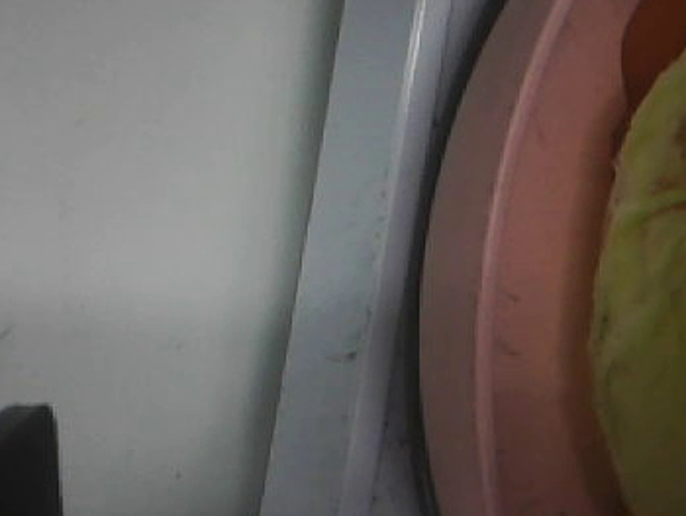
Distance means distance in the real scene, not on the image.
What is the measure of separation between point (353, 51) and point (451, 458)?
89 mm

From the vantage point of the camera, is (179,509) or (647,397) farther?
(179,509)

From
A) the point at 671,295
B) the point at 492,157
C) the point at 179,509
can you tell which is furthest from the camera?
the point at 179,509

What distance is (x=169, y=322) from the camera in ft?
0.714

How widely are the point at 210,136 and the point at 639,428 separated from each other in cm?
10.9

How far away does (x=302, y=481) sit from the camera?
0.653 feet

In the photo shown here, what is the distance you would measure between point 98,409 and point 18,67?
0.237 ft

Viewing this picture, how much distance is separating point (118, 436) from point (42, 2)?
91 mm

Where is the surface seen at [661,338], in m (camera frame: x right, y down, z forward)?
(0.062, 0.016, 0.188)

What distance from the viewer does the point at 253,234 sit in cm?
22.6

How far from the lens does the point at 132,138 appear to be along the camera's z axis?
20.9 cm

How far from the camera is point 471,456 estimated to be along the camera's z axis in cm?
15.2

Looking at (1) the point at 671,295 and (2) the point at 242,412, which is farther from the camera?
(2) the point at 242,412

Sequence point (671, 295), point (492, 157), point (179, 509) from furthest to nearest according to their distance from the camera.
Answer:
1. point (179, 509)
2. point (671, 295)
3. point (492, 157)

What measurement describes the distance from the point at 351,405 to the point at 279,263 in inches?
2.06

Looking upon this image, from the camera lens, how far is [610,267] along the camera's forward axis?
18.5 centimetres

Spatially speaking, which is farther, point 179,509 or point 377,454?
point 179,509

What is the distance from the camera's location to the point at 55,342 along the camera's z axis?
20.5cm

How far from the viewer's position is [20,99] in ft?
0.644

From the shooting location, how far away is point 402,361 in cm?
19.2

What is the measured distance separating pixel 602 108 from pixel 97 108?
0.104 metres

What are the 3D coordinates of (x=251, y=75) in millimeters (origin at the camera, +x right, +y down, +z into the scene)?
(-21, -41, 221)

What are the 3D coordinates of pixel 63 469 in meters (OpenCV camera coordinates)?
(-0.058, 0.044, 0.209)
